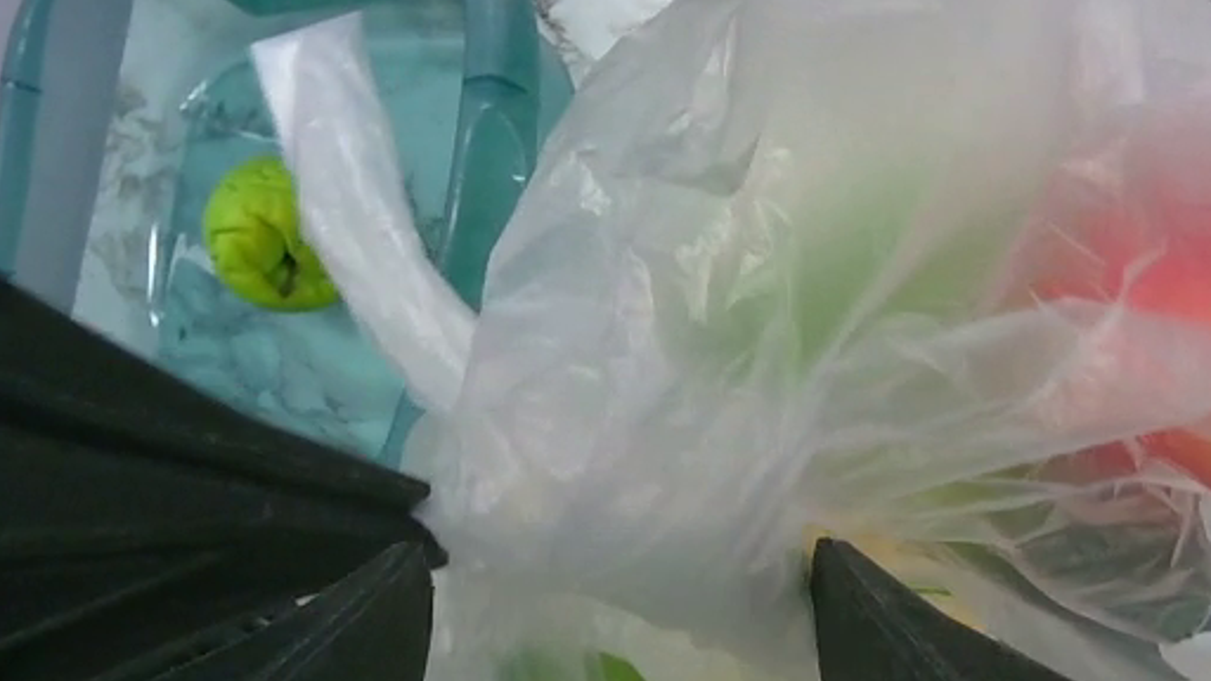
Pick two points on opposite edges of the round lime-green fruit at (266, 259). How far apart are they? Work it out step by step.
Real size ≈ 6.2 cm
Edges: (231, 172), (287, 310)
Size in the image = √((287 − 231)² + (310 − 172)²) = 149 px
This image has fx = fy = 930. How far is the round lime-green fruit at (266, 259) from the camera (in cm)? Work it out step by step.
Depth = focal length × real size / size in the image = 930 × 6.2 / 149 = 38.7 cm
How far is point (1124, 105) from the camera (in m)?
0.153
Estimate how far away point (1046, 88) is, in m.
0.151
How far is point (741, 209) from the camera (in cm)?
14.6
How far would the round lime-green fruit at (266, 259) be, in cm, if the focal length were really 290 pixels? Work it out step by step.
Depth = focal length × real size / size in the image = 290 × 6.2 / 149 = 12.1 cm
